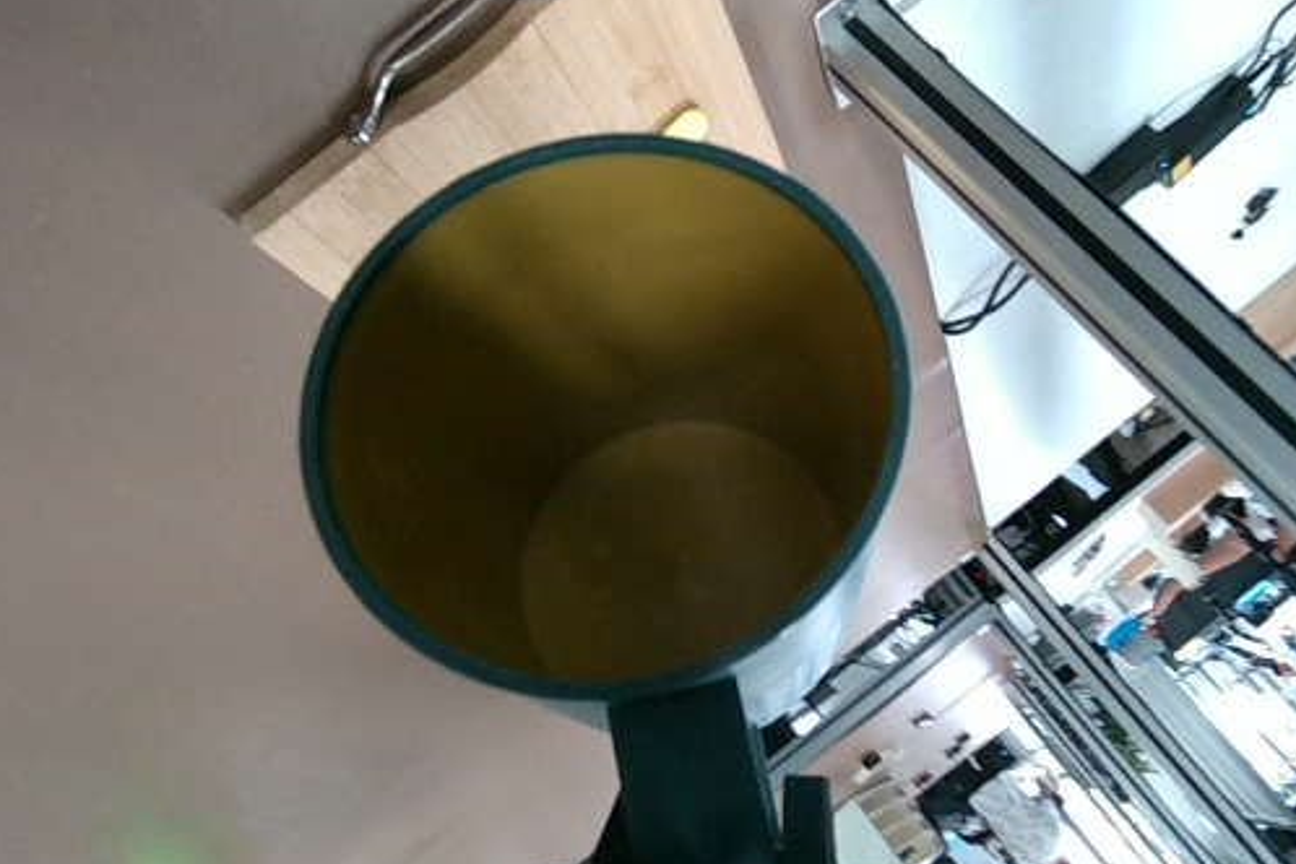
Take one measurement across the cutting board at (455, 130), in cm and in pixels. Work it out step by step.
Real span ≈ 24.2 cm
Opposite edges: (250, 209), (729, 26)
Span in the image = sqrt((729 - 250)^2 + (209 - 26)^2) = 513 px
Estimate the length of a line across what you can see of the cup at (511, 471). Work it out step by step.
Real span ≈ 7.1 cm
Opposite edges: (302, 409), (860, 577)
Span in the image = sqrt((860 - 302)^2 + (577 - 409)^2) = 583 px
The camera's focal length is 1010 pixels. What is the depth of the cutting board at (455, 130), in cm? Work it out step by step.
Distance from the camera = focal length * real span / span in the image = 1010 * 24.2 / 513 = 47.6 cm
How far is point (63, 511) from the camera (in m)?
0.500
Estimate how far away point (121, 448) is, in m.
0.493
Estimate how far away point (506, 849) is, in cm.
138.4
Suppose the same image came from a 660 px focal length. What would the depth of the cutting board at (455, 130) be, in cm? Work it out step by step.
Distance from the camera = focal length * real span / span in the image = 660 * 24.2 / 513 = 31.1 cm
